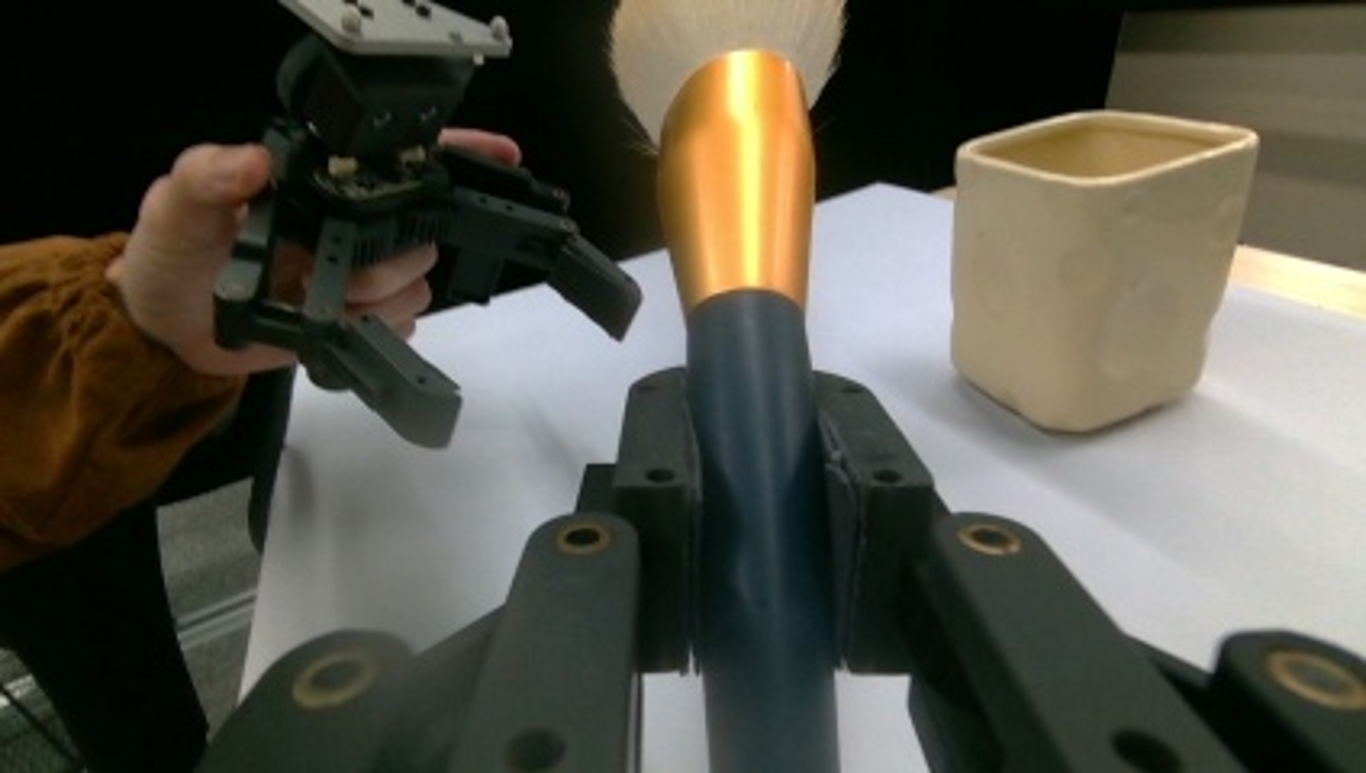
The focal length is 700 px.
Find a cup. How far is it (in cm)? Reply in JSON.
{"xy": [1103, 191], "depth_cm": 23.1}
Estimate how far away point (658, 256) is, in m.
0.55
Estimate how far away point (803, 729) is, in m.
0.07
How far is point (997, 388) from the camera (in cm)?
30.7
